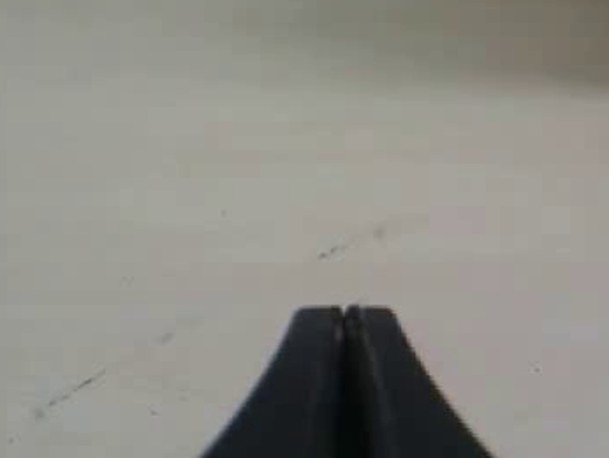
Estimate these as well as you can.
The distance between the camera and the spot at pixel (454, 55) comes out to 50.3 cm.
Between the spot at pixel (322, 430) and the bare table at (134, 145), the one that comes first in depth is the spot at pixel (322, 430).
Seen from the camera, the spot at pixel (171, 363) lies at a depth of 34.0 cm.
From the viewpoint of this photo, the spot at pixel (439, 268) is 37.2 cm away.
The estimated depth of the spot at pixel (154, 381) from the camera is 33.5 cm.
